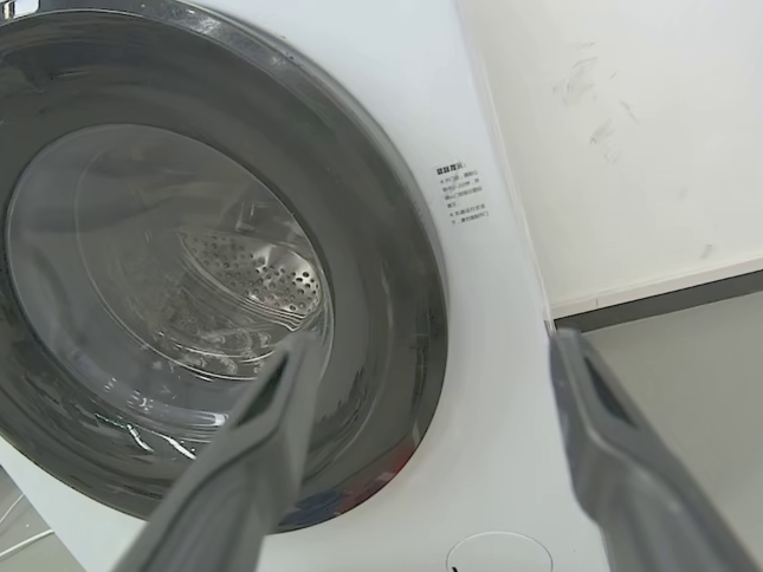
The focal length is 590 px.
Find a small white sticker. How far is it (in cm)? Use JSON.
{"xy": [463, 193], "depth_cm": 44.5}
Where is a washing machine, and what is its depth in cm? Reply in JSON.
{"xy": [122, 104], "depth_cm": 42.0}
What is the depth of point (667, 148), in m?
0.990
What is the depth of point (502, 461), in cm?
56.6
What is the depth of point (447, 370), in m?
0.523
